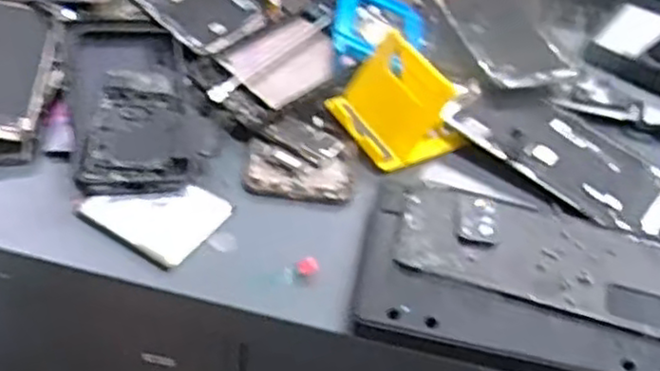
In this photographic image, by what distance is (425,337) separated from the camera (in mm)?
376

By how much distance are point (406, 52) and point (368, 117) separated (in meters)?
0.049

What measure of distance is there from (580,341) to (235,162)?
0.743ft

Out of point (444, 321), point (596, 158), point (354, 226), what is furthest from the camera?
point (596, 158)

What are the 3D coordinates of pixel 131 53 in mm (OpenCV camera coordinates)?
(-142, -94, 512)

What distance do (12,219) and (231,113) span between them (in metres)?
0.153

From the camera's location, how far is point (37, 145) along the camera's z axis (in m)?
0.455

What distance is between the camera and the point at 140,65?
50.4 cm

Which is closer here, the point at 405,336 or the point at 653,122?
the point at 405,336

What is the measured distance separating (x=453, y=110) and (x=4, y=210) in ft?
0.983

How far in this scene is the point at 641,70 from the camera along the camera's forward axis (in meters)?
0.550

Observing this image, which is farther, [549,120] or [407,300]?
[549,120]

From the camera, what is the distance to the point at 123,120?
45.4 centimetres

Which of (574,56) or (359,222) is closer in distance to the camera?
(359,222)

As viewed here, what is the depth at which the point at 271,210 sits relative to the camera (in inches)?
17.34

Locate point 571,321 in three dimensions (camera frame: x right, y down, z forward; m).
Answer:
(0.125, 0.071, 0.387)

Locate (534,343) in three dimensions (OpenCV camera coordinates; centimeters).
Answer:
(10.4, 8.1, 37.7)

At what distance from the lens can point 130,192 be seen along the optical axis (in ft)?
1.403

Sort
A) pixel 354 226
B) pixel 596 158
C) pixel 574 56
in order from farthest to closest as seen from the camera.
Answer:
1. pixel 574 56
2. pixel 596 158
3. pixel 354 226

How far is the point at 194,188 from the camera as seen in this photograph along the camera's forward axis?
439mm

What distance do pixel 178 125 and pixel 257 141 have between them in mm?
53

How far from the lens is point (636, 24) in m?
0.612

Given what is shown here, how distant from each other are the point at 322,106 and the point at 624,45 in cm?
25.9
